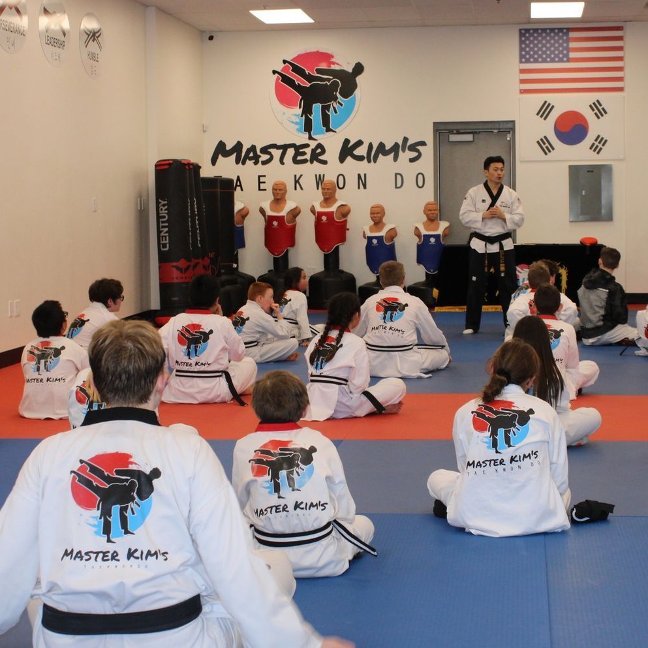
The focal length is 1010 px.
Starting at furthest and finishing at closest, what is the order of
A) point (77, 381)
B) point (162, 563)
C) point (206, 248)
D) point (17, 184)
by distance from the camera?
1. point (206, 248)
2. point (17, 184)
3. point (77, 381)
4. point (162, 563)

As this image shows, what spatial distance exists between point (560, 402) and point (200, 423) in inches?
93.5

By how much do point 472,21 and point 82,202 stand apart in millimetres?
5581

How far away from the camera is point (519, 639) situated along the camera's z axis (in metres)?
3.06

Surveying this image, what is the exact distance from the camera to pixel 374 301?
305 inches

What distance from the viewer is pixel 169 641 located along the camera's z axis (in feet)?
8.11

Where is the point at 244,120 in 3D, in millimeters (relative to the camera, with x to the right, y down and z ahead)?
(-1054, -2697, 13379)

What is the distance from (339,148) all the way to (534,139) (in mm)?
2538

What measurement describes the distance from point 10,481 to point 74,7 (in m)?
6.27

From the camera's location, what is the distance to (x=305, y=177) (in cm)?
1325

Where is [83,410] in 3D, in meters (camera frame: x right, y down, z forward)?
(-1.26, 0.45, 5.30)

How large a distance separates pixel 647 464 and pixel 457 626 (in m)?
2.29

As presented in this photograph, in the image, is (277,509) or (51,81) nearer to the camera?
(277,509)

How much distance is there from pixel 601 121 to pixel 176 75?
5.42m

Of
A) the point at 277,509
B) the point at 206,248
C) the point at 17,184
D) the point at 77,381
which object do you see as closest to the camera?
the point at 277,509

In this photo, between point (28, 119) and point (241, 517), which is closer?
point (241, 517)

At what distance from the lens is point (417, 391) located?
736 cm

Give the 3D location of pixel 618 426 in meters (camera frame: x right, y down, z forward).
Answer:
(1.78, 0.62, 6.05)

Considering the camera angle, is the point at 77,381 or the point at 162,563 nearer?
the point at 162,563

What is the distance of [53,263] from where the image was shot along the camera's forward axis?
957 cm

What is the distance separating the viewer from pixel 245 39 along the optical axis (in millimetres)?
13276

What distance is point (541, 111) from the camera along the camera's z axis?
509 inches

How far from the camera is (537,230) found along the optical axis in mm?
13057
